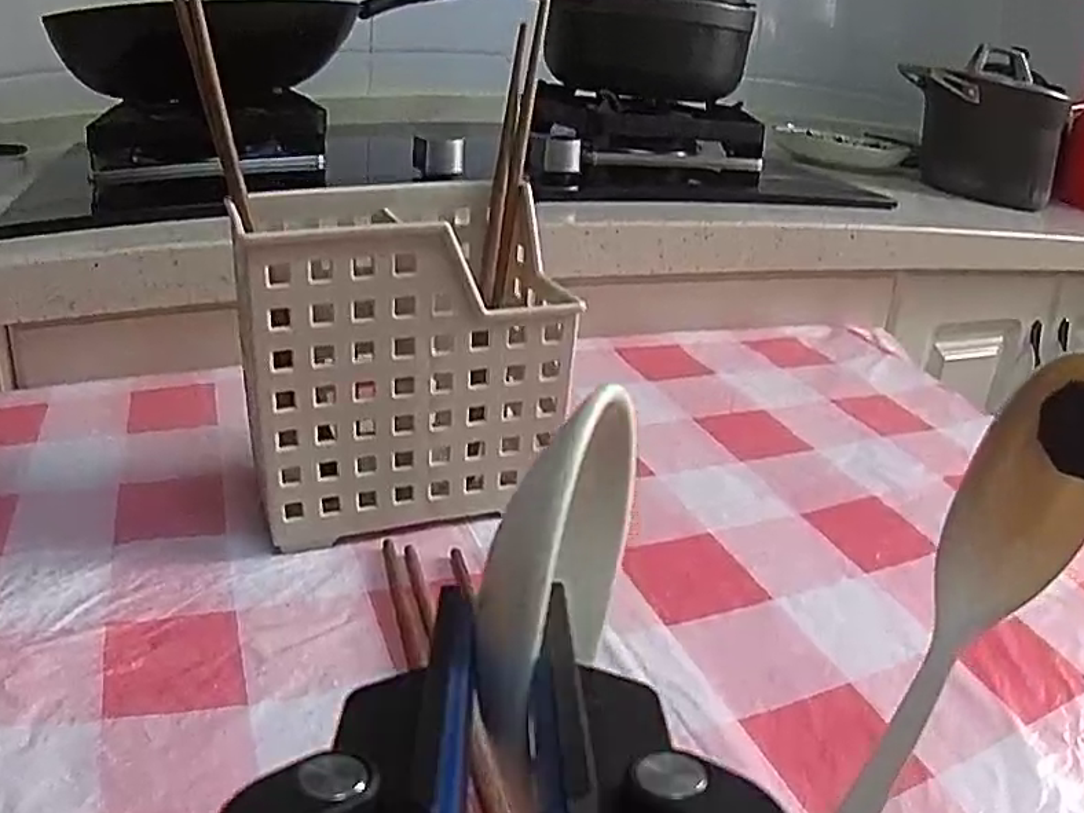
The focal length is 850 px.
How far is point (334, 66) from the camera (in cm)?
104.1
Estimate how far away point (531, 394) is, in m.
0.387
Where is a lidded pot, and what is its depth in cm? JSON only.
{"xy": [649, 39], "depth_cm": 77.3}
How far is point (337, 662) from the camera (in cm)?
31.6
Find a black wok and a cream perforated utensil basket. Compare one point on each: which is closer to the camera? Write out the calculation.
Black wok: at (282, 43), depth ≈ 66.4 cm
Cream perforated utensil basket: at (402, 398), depth ≈ 36.4 cm
Depths: 36.4 < 66.4
Answer: cream perforated utensil basket
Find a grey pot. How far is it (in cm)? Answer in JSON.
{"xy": [988, 125], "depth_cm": 86.8}
